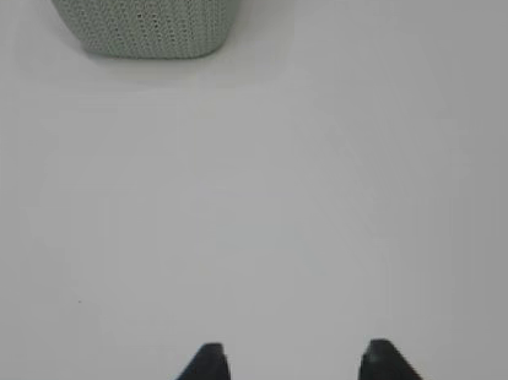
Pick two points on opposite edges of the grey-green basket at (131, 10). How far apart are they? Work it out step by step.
True span ~ 13.4 cm
Edge pixels: (58, 10), (236, 10)
Span in the image = 236 - 58 = 178 px
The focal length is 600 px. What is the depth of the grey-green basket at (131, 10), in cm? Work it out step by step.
Distance = focal length * true span / span in the image = 600 * 13.4 / 178 = 45.2 cm
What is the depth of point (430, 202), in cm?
41.8
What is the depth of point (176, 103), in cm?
47.0
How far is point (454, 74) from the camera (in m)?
0.49
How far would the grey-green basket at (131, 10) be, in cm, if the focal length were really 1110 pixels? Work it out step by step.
Distance = focal length * true span / span in the image = 1110 * 13.4 / 178 = 83.6 cm
